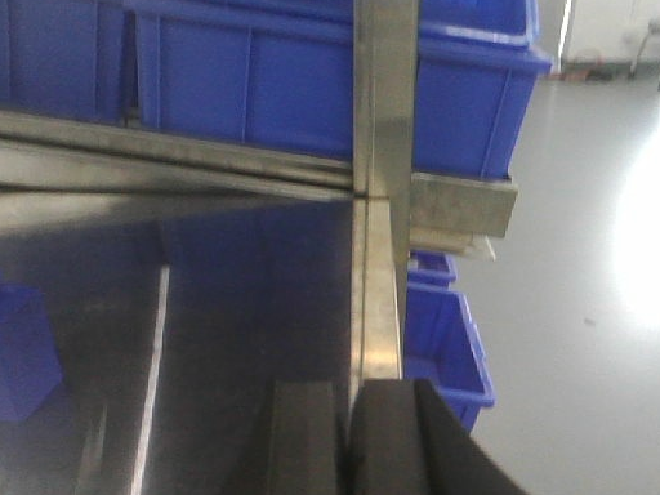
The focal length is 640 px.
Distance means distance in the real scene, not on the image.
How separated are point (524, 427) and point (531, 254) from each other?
86.8 cm

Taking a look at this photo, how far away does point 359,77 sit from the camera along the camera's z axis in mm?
669

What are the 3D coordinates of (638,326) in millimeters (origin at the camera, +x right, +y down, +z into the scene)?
(849, 219, 1743)

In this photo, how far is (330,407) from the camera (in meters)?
0.106

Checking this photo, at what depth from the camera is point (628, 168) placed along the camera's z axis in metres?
2.865

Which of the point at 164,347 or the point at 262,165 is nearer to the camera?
the point at 164,347

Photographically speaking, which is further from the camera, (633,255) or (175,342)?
(633,255)

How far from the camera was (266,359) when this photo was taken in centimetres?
44.0

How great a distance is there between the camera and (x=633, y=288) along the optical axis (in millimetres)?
1931

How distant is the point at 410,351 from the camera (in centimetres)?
135.1

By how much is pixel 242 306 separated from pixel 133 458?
167mm

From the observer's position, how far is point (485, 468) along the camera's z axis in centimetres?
8.9

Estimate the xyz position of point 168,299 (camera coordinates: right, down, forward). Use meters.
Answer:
(-0.129, 0.042, 0.514)

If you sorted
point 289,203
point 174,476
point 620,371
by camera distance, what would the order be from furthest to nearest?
point 620,371 → point 289,203 → point 174,476

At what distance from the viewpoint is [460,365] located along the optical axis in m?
1.199

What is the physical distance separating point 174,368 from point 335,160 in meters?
0.372

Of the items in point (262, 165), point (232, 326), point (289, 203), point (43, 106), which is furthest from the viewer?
point (43, 106)

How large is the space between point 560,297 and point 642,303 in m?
0.229

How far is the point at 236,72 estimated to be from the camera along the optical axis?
2.418 feet

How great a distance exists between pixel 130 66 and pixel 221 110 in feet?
0.488

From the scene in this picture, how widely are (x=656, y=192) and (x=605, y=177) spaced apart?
0.244m

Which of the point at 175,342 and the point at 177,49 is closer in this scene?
the point at 175,342

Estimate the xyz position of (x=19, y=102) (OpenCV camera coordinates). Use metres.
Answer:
(-0.384, -0.180, 0.808)
